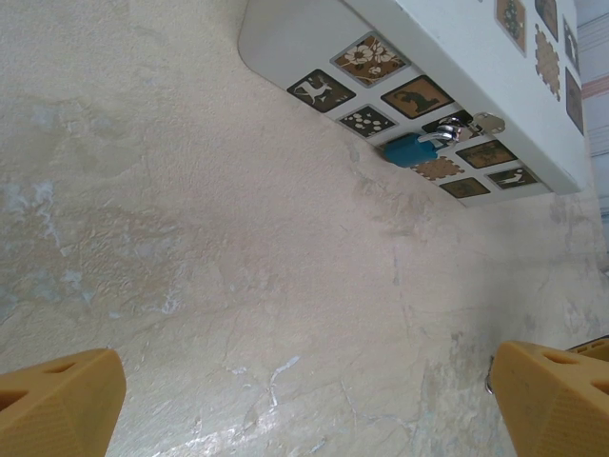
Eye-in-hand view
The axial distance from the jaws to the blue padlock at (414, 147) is 0.16 m.
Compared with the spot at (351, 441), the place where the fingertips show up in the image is higher.
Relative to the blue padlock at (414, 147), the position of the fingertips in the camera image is lower.
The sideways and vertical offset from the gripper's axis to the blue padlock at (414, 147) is 0.07 m to the right and 0.02 m up.
